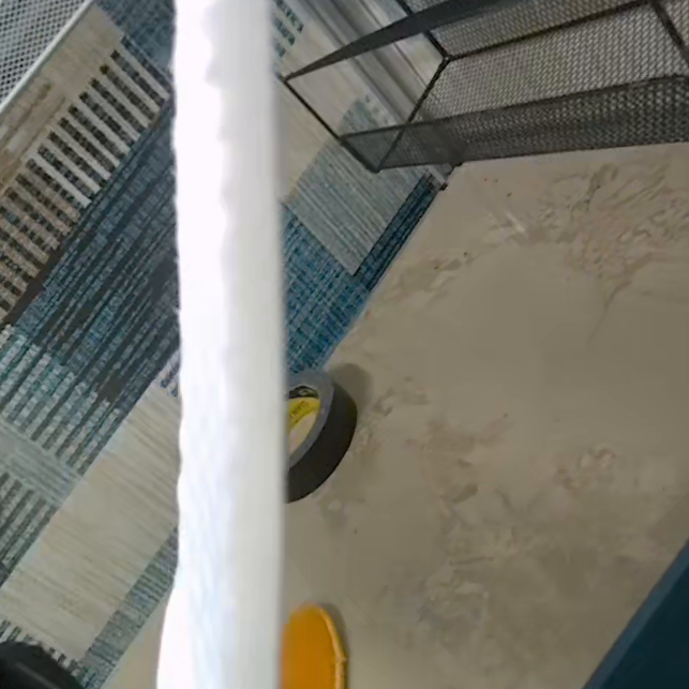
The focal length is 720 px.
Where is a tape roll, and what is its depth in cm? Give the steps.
Location: (315, 404)
Endpoints: (321, 371), (321, 483)
Apparent span = 483 - 371 = 112 px
Real span: about 8.9 cm
Distance = focal length * real span / apparent span = 720 * 8.9 / 112 = 57.2 cm
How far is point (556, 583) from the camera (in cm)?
37.6
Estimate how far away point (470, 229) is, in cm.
62.6
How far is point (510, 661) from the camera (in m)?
0.370
